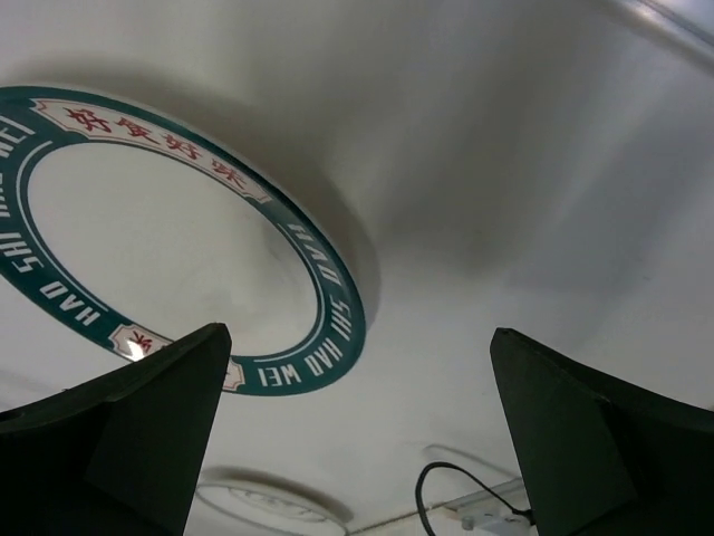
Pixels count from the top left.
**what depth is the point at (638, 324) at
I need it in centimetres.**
16.8 centimetres

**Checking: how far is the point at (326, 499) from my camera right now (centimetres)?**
44.9 centimetres

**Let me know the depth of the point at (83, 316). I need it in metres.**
0.232 metres

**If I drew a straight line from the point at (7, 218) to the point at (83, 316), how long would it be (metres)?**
0.065 metres

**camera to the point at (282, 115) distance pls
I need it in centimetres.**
13.4 centimetres

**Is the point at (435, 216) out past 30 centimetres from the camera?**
No

